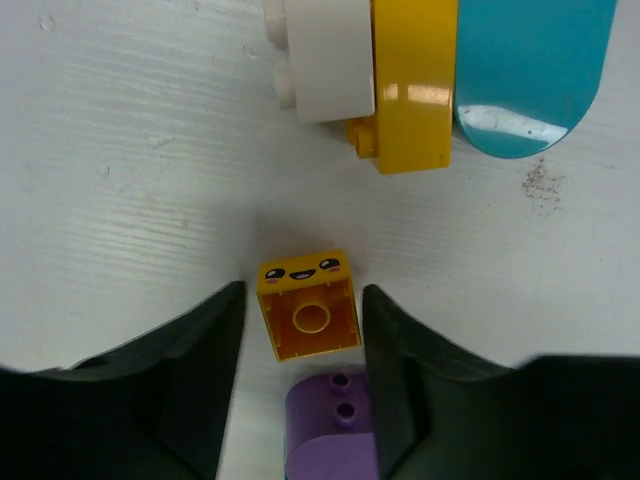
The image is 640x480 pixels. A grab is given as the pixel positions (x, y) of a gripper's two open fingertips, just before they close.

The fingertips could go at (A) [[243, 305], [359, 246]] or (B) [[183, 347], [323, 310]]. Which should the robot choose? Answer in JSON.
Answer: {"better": "A", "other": "finger_hits_object"}

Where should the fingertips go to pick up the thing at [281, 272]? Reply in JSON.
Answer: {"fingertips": [[237, 305], [376, 281]]}

